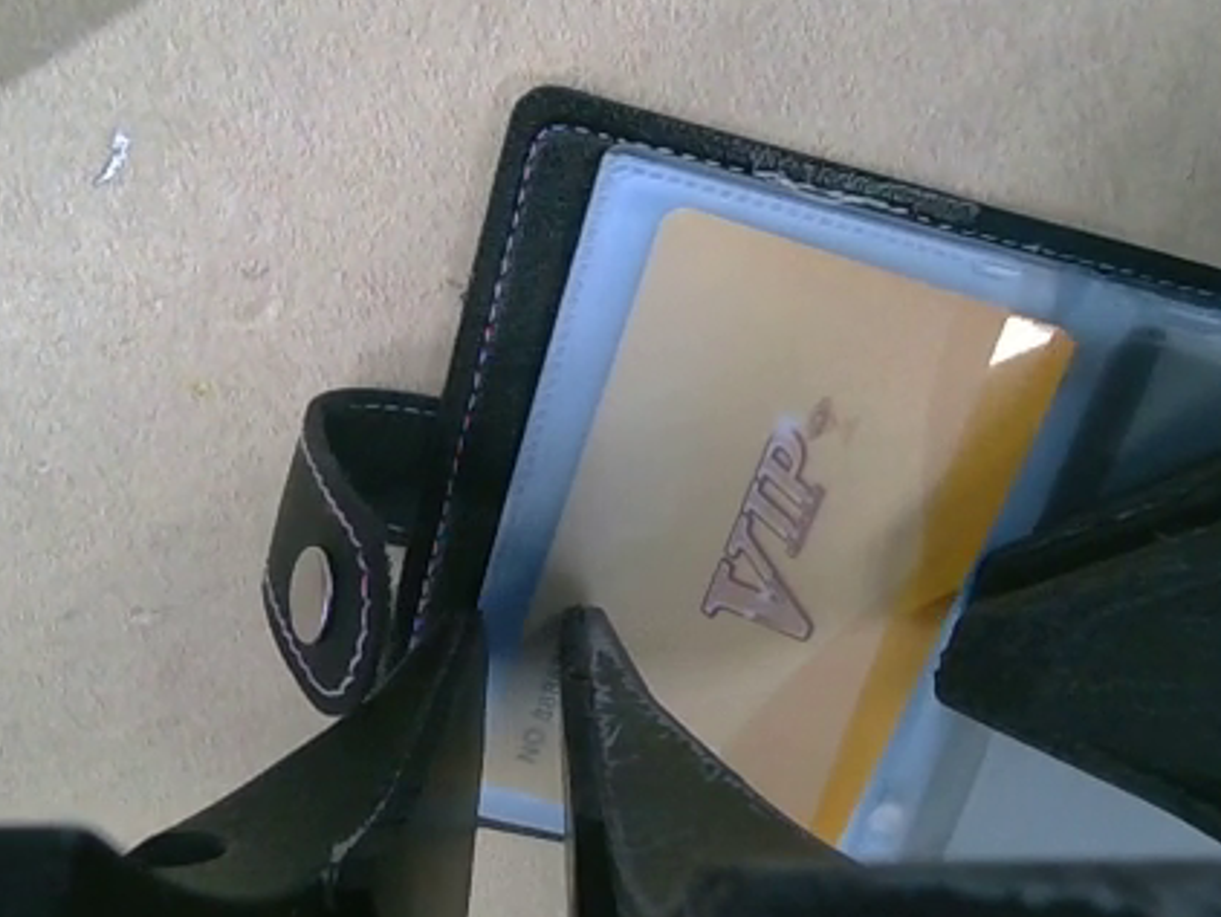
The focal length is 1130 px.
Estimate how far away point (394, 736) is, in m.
0.096
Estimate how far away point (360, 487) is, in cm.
14.2
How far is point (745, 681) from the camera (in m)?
0.154
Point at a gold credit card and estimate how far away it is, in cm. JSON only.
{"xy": [817, 420], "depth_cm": 14.3}
